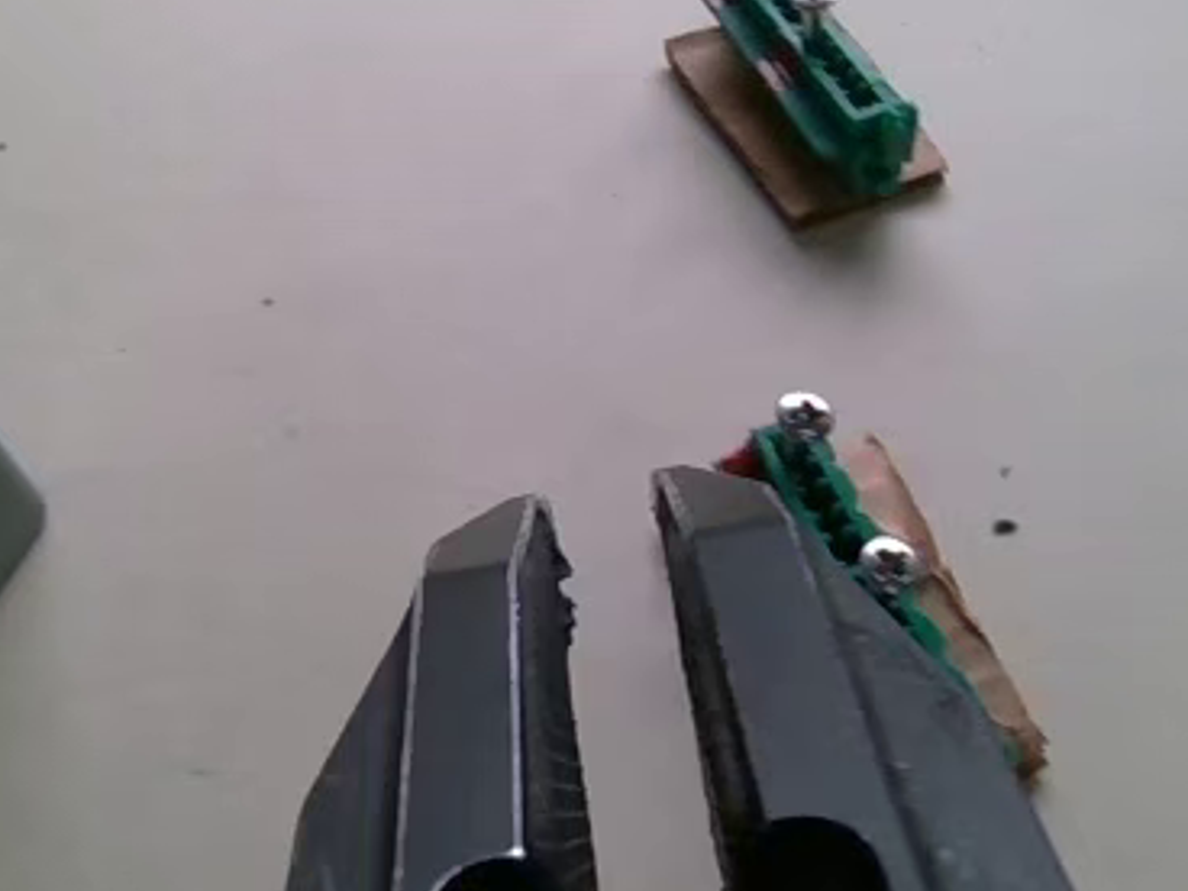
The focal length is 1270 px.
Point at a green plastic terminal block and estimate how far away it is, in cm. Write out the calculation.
Position in the image: (853, 121)
Edges: (775, 96), (853, 39)
Span in pixels = √((853 - 775)² + (96 - 39)²) = 97 px
True span ≈ 1.3 cm
Distance = focal length × true span / span in pixels = 1270 × 1.3 / 97 = 17.0 cm
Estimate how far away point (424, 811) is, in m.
0.069
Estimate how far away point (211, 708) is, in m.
0.145
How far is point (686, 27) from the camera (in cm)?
19.9
